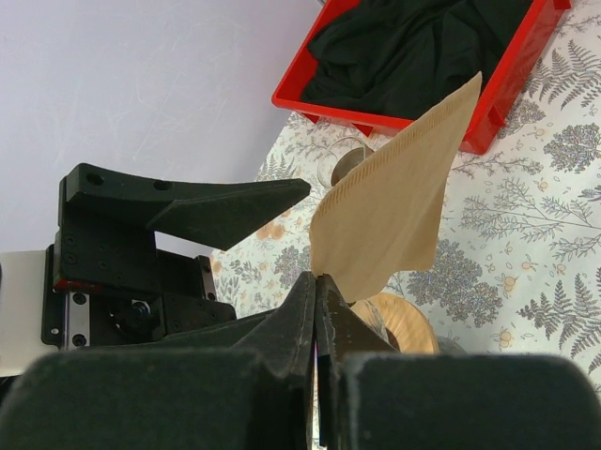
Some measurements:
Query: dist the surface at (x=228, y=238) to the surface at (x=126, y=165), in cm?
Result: 58.3 centimetres.
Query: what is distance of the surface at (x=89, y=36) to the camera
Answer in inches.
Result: 26.0 inches.
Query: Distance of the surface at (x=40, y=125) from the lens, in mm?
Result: 664 millimetres.
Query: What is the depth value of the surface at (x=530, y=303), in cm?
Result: 41.0 centimetres.
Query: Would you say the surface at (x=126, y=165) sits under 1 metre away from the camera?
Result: Yep.
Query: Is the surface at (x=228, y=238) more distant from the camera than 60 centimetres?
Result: Nope.
